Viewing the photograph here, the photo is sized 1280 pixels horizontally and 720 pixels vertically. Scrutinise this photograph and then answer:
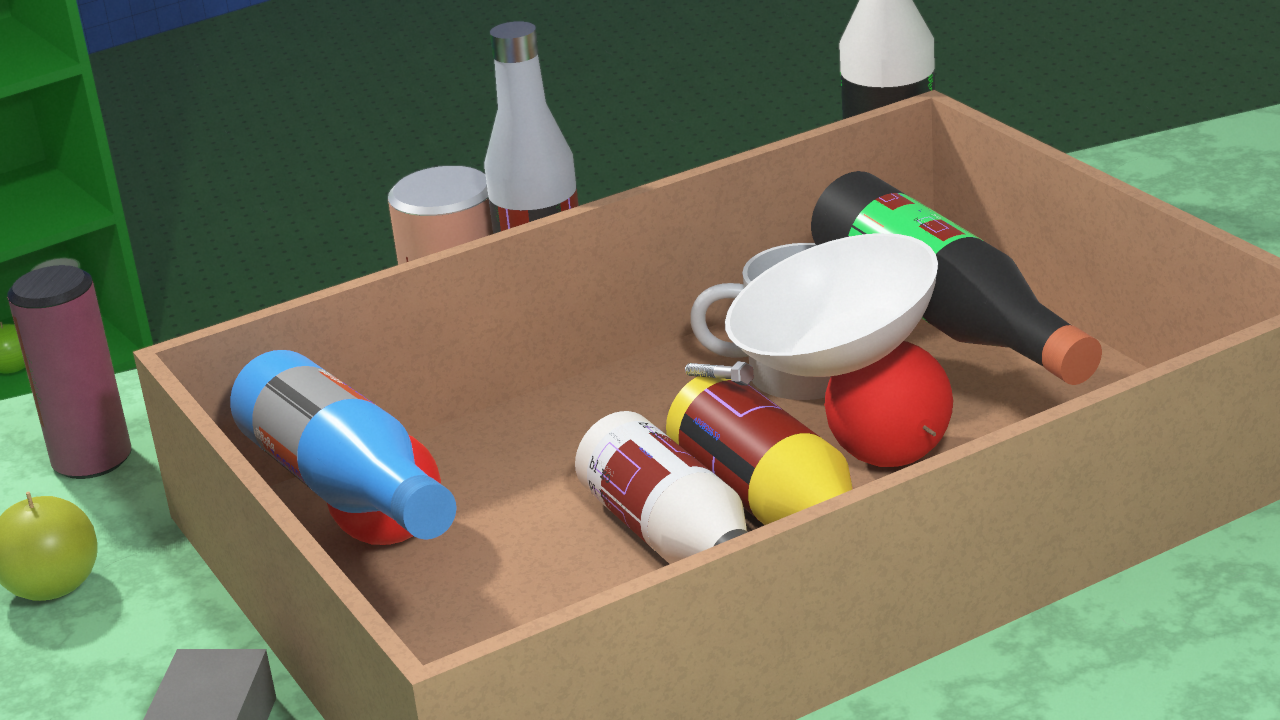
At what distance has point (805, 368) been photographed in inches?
50.06

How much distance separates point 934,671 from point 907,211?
0.315 m

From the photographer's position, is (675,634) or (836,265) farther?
(836,265)

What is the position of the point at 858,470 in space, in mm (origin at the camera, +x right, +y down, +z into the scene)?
(135, 68, 1360)

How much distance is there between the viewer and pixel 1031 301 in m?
1.286

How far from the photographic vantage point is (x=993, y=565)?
1193mm

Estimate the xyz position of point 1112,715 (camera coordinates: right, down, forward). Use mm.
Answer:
(245, 185, 1142)

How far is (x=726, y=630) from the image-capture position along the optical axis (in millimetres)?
1109

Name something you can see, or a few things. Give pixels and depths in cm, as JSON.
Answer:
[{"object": "bolt", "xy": [732, 373], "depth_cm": 131.5}]

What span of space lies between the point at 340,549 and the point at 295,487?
0.083m

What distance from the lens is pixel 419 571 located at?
130.6cm

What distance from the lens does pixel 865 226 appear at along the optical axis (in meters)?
1.373

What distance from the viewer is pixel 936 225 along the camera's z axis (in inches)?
52.95

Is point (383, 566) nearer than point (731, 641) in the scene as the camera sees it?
No

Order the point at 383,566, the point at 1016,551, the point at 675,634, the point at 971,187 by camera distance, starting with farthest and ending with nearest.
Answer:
the point at 971,187 > the point at 383,566 > the point at 1016,551 > the point at 675,634

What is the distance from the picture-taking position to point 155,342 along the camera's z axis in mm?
3500

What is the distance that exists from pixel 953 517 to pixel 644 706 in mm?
196

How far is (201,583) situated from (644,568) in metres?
0.268
